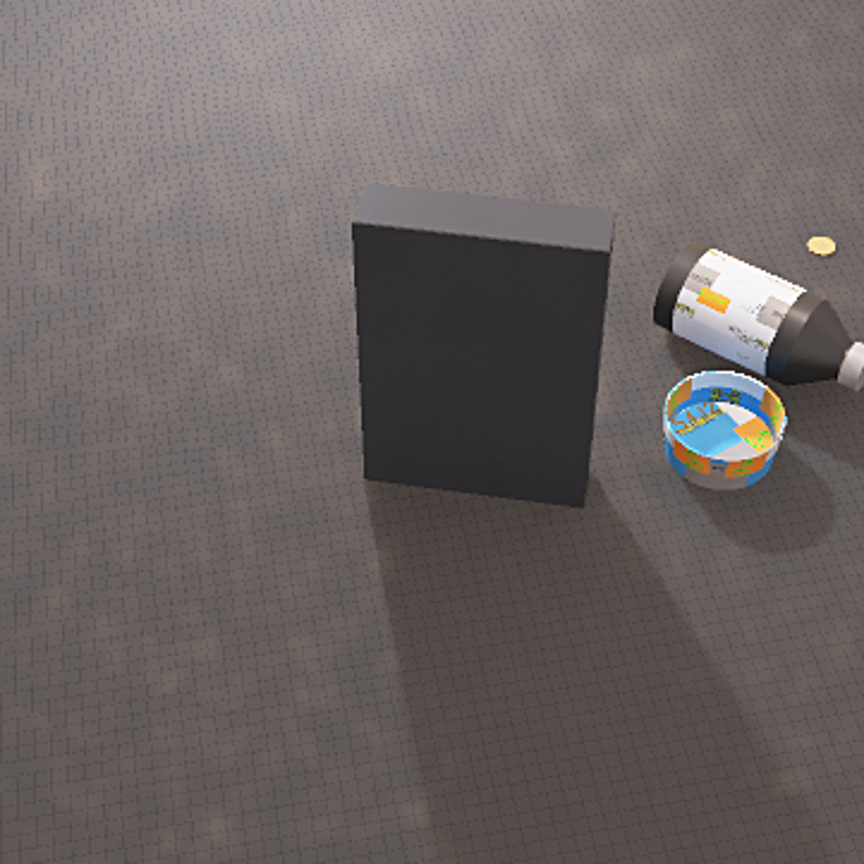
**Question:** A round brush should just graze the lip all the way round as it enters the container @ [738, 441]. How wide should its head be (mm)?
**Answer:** 75

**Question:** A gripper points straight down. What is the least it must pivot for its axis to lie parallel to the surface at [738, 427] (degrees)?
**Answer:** 90

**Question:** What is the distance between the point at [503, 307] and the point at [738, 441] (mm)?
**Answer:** 231

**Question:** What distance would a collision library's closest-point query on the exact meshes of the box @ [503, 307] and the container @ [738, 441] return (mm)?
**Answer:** 48

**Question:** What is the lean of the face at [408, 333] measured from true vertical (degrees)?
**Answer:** 0

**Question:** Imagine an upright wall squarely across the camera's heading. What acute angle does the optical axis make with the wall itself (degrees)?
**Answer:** 42

